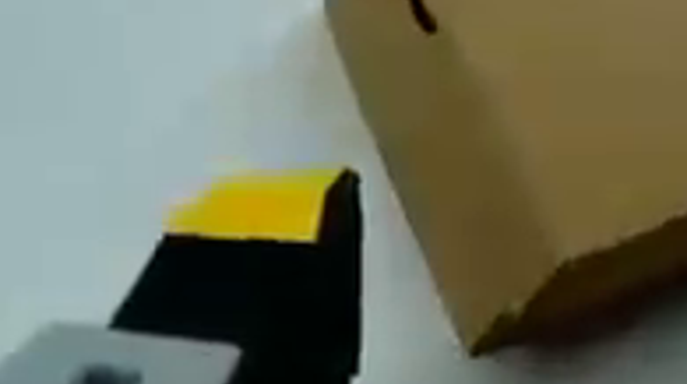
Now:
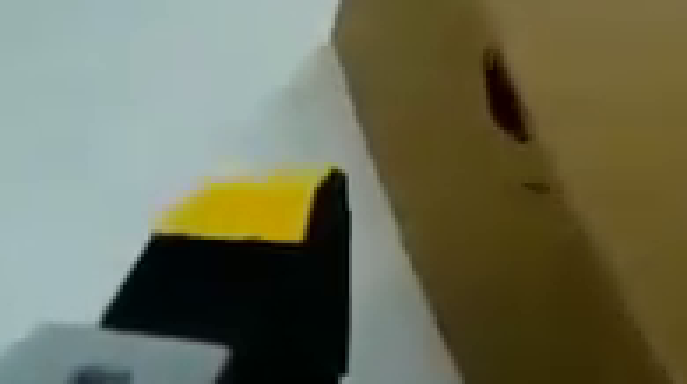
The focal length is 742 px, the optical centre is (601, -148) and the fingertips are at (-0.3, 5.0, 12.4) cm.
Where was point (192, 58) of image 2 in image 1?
[199, 34]
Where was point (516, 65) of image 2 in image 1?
out of view
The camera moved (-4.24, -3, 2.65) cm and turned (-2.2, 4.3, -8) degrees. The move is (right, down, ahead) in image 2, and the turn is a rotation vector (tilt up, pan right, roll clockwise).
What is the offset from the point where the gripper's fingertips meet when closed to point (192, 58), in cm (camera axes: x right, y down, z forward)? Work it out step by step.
In image 1: (199, 34)
Lens distortion: too large to triangulate
Depth ≈ 20.3 cm
Right of the camera ≈ -13.0 cm
Down from the camera ≈ 6.5 cm
Offset = (right, down, depth) - fingertips = (-13.0, 6.5, 20.3) - (-0.3, 5.0, 12.4) = (-12.7, 1.5, 7.9) cm
Is that point where the fingertips would close? no
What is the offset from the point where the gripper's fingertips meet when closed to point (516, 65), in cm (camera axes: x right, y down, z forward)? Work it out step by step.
In image 1: out of view, so can't triangulate
Depth ≈ 16.2 cm
Right of the camera ≈ -1.9 cm
Down from the camera ≈ 4.8 cm
Offset = (right, down, depth) - fingertips = (-1.9, 4.8, 16.2) - (-0.3, 5.0, 12.4) = (-1.6, -0.2, 3.8) cm
Is that point where the fingertips would close? no
